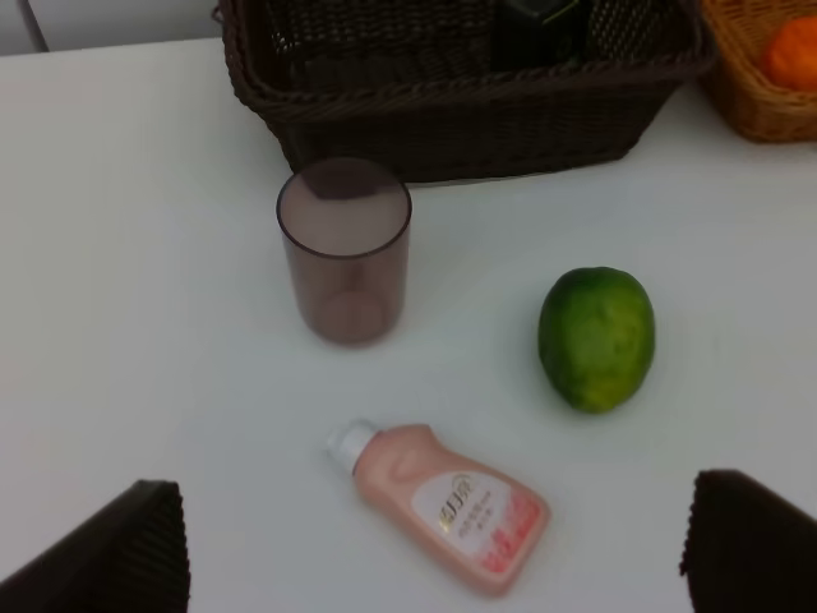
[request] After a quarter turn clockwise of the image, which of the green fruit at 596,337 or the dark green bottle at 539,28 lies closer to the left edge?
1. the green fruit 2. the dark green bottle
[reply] 1. the green fruit
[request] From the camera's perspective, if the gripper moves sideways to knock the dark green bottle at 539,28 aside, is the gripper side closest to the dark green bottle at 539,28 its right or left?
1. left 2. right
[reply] 2. right
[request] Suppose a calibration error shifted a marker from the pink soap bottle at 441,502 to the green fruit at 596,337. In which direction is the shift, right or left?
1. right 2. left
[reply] 1. right
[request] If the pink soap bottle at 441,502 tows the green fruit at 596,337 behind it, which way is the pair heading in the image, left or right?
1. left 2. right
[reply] 1. left
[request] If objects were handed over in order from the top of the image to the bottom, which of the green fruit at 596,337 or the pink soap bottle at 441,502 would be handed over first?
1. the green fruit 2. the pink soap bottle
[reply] 1. the green fruit
